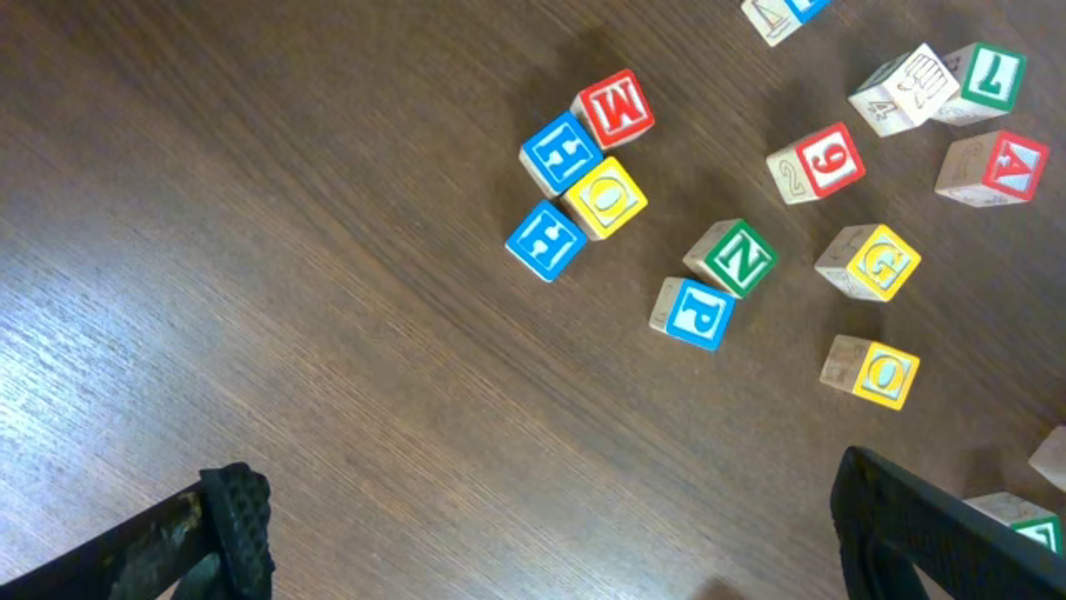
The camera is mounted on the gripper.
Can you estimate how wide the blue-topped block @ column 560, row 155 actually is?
about 1.3 inches
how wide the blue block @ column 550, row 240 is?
about 1.2 inches
